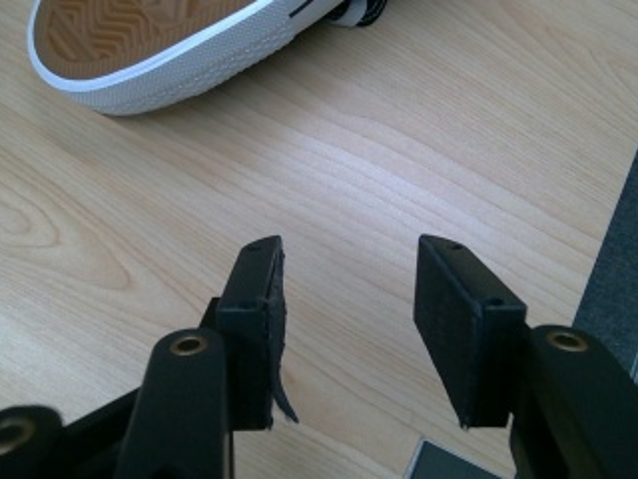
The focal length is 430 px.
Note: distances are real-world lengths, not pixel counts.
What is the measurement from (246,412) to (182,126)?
0.16 meters

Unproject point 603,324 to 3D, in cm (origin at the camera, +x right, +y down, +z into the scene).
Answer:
(57.6, 17.2, 88.0)

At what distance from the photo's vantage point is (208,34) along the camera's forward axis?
0.503 feet

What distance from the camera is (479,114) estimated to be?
0.22 meters

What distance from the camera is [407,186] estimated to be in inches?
8.22

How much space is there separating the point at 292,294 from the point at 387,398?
60 millimetres

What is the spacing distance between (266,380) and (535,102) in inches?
8.65

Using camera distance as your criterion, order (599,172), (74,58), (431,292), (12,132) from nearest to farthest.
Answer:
(431,292) < (74,58) < (12,132) < (599,172)

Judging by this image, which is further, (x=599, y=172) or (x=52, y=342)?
(x=599, y=172)

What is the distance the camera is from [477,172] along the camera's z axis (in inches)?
8.48

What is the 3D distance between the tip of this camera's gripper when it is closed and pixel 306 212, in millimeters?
90

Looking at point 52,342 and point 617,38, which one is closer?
point 52,342

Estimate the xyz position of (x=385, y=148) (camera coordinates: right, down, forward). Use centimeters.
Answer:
(3.3, -4.4, 21.3)

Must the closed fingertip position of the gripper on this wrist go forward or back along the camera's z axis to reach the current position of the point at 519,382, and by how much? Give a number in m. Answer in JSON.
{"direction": "back", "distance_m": 0.039}

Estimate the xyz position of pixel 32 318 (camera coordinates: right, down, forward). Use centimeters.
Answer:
(-11.6, 3.2, 17.4)

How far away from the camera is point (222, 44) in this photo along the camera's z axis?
6.19 inches

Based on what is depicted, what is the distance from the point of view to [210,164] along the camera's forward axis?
0.655 ft

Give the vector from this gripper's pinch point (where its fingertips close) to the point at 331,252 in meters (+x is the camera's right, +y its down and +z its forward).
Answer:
(-0.002, -0.001, 0.084)

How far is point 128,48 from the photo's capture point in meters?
0.16

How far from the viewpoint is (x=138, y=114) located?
20.1 centimetres

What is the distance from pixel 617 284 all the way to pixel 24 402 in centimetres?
104.0

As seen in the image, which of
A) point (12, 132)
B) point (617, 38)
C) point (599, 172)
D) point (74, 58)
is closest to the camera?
point (74, 58)

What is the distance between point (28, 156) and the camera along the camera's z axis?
190 millimetres

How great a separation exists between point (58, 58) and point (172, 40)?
0.05 metres

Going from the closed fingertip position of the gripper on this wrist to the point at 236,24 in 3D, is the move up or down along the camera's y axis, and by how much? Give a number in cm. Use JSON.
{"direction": "up", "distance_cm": 8.3}

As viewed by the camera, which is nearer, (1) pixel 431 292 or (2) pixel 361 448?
(1) pixel 431 292

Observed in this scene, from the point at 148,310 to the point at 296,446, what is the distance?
0.08 metres
